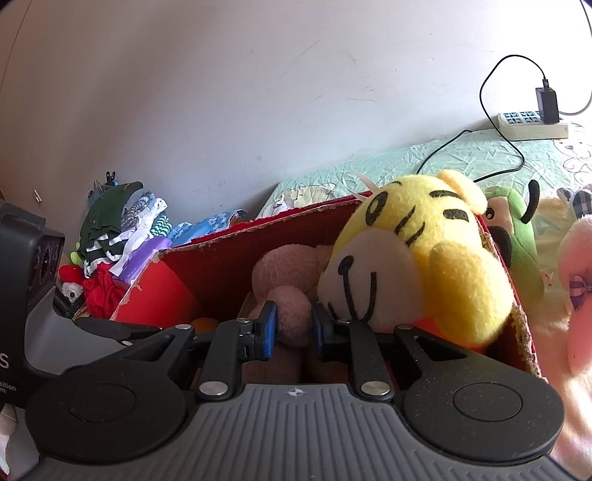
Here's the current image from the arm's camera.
- Is pixel (x=246, y=206) or pixel (x=226, y=261) the nearer one?
- Pixel (x=226, y=261) is closer to the camera.
- Which one is more in the foreground, pixel (x=70, y=207) or pixel (x=234, y=248)?
- Pixel (x=234, y=248), I think.
- depth check: pixel (x=422, y=258) beyond pixel (x=110, y=276)? Reply YES or NO.
- NO
- distance from pixel (x=390, y=163) to pixel (x=234, y=248)?
- That's roughly 39.9cm.
- please estimate depth for pixel (x=390, y=163)
- 51.7cm or so.
- In three-dimensional space, how far apart are pixel (x=246, y=206) and pixel (x=70, y=207)?
- Estimated: 100.8cm.
